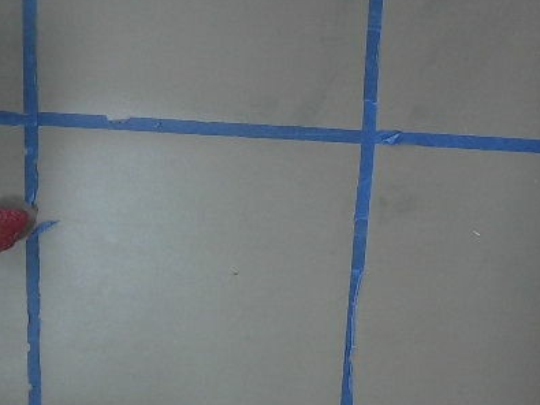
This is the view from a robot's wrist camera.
Estimate depth: the point at (x=502, y=185).
about 46.1 cm

Compute the depth of the point at (x=306, y=82) in camera coordinates.
about 45.7 cm

Length of the straight line joining the point at (x=468, y=173) and the point at (x=142, y=248)?
about 24.9 cm

Give me the range from the camera to the point at (x=164, y=134).
about 47.0 cm

